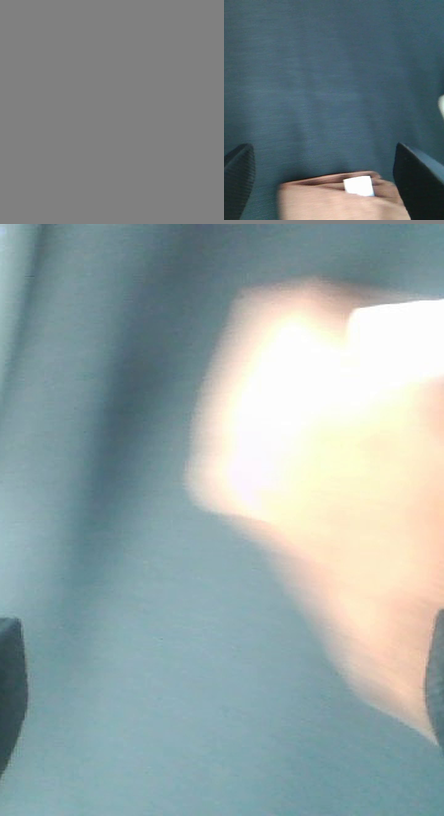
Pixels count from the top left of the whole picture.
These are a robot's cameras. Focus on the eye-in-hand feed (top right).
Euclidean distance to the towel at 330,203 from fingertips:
8.1 inches
